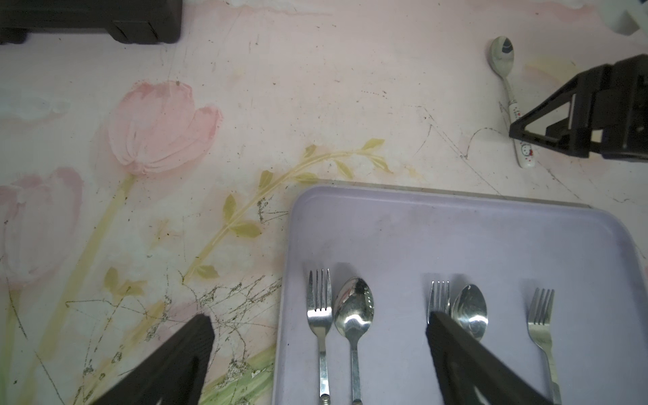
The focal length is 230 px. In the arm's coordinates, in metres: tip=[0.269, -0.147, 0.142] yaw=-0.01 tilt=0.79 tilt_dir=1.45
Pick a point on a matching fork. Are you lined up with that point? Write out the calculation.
Matching fork: pixel (318, 293)
Spot straight below the gripper: (306, 300)
Gap right in the image ~ 0.011 m
Gap up in the image ~ 0.005 m
Image right, in the arm's axes = (cos(yaw), sin(yaw)) = (cos(-0.01), sin(-0.01)) = (1.000, -0.010)
Image up, in the arm's axes = (-sin(yaw), cos(yaw)) = (0.010, 1.000)
Move = gap right * image right + gap up * image up = 0.011 * (1.000, -0.010) + 0.005 * (0.010, 1.000) = (0.011, 0.005) m
Goal = tip + move = (0.269, -0.147) + (0.011, 0.005) = (0.280, -0.142) m
Distance to move = sqrt(0.011**2 + 0.005**2) = 0.012 m
Lined up (within 0.02 m)? 0.012 < 0.02, so yes
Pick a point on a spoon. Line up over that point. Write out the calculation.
Spoon: pixel (354, 301)
Spot straight below the gripper: (306, 300)
Gap right in the image ~ 0.041 m
Gap up in the image ~ -0.001 m
Image right, in the arm's axes = (cos(yaw), sin(yaw)) = (cos(-0.01), sin(-0.01)) = (1.000, -0.010)
Image up, in the arm's axes = (-sin(yaw), cos(yaw)) = (0.010, 1.000)
Move = gap right * image right + gap up * image up = 0.041 * (1.000, -0.010) + (-0.001) * (0.010, 1.000) = (0.041, -0.001) m
Goal = tip + move = (0.269, -0.147) + (0.041, -0.001) = (0.310, -0.148) m
Distance to move = sqrt(0.041**2 + (-0.001)**2) = 0.041 m
Lined up to begin with (within 0.02 m)? 0.041 >= 0.02, so no
